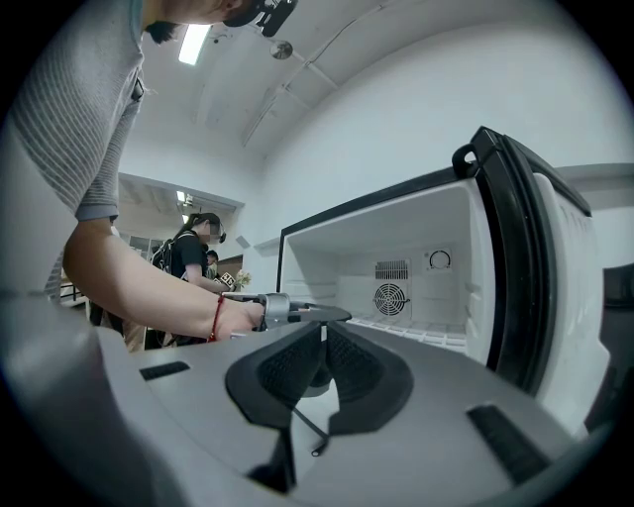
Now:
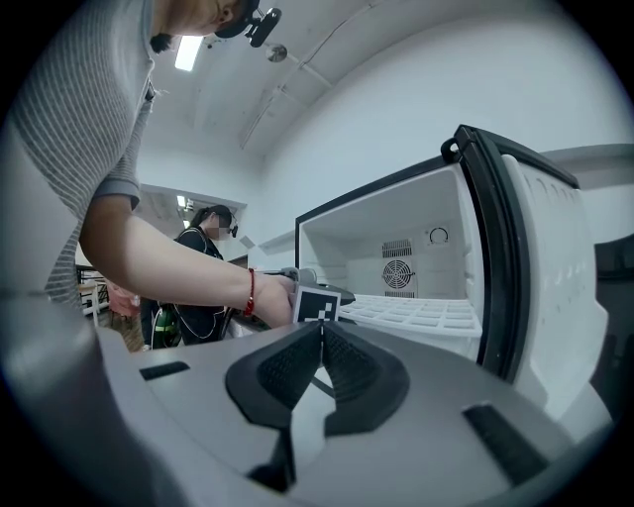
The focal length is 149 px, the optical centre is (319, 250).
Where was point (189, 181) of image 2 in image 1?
[190, 176]
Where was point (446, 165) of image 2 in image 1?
[457, 180]
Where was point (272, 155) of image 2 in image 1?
[274, 157]
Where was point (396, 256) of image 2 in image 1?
[390, 279]
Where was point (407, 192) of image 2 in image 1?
[408, 211]
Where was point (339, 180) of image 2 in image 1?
[338, 187]
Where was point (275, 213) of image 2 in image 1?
[272, 215]
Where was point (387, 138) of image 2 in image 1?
[391, 146]
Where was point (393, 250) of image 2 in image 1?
[388, 271]
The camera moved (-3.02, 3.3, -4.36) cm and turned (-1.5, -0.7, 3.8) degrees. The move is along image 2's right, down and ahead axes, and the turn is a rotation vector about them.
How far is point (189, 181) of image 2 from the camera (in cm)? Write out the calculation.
In image 1: (190, 176)
Lens distortion: too large to triangulate
Depth by eye ≈ 158.0 cm
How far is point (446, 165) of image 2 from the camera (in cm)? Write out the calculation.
In image 1: (457, 180)
Lens distortion: too large to triangulate
Depth by eye ≈ 16.1 cm
